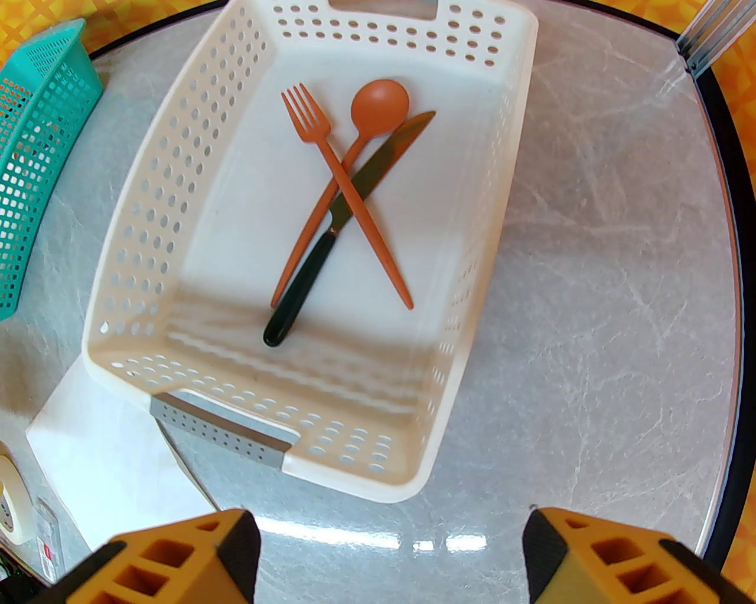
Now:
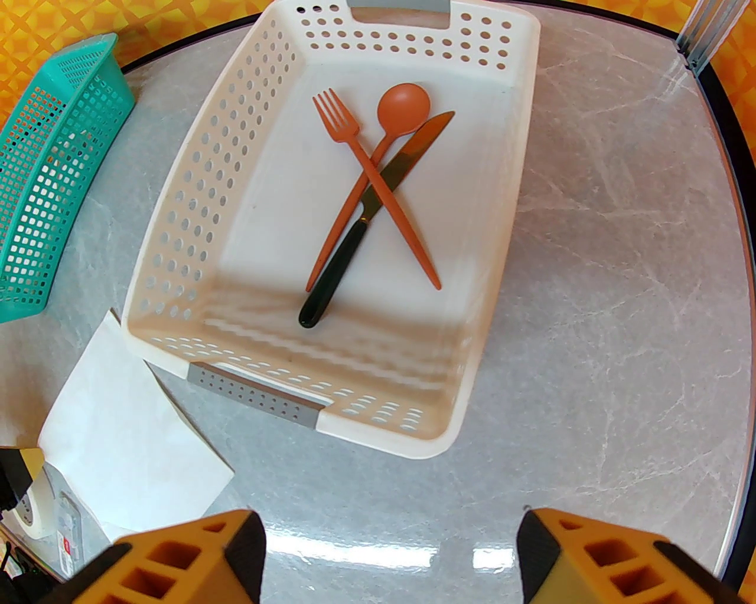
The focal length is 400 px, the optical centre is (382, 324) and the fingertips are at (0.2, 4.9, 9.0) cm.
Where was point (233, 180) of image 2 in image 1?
[194, 184]
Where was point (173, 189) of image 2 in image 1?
[129, 201]
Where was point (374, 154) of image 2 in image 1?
[346, 158]
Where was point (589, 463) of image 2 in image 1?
[561, 486]
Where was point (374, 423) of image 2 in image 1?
[342, 466]
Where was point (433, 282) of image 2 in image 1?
[404, 301]
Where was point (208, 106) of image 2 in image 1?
[167, 106]
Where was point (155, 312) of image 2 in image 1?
[115, 333]
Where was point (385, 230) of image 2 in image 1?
[355, 243]
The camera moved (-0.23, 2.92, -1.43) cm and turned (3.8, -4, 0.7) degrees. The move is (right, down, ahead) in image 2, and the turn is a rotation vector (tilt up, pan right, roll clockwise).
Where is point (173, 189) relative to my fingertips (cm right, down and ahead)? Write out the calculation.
In image 1: (129, 201)
Lens distortion: small
Corrected for the turn = (129, 201) rotated by (-3.8, 4, -0.7) degrees = (169, 236)
Disparity in y = 236 - 189 = 47 px
Pixels from centre = 236 - 324 = -88 px
Depth = (focal length * move down - pixels from centre * move ahead) / disparity = (400 * 2.92 - (-88) * (-1.43)) / 47 = (1168 - 125.84) / 47 = 1042.16 / 47 = 22.2 cm
Right of the camera ≈ -13.9 cm
Down from the camera ≈ -8.9 cm
From the fingertips = (right, down, depth) - fingertips = (-13.9, -8.9, 22.2) - (0.2, 4.9, 9.0) = (-14.1, -13.8, 13.2) cm
Between the fingers? no
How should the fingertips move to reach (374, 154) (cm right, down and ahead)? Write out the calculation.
In image 1: (346, 158)
Lens distortion: small
Corrected for the turn = (346, 158) rotated by (-3.8, 4, -0.7) degrees = (373, 189)
Disparity in y = 189 - 154 = 35 px
Pixels from centre = 189 - 324 = -135 px
Depth = (focal length * move down - pixels from centre * move ahead) / disparity = (400 * 2.92 - (-135) * (-1.43)) / 35 = (1168 - 193.05) / 35 = 974.95 / 35 = 27.9 cm
Right of the camera ≈ -0.6 cm
Down from the camera ≈ -12.7 cm
From the fingertips = (right, down, depth) - fingertips = (-0.6, -12.7, 27.9) - (0.2, 4.9, 9.0) = (-0.8, -17.6, 18.9) cm
Between the fingers? no
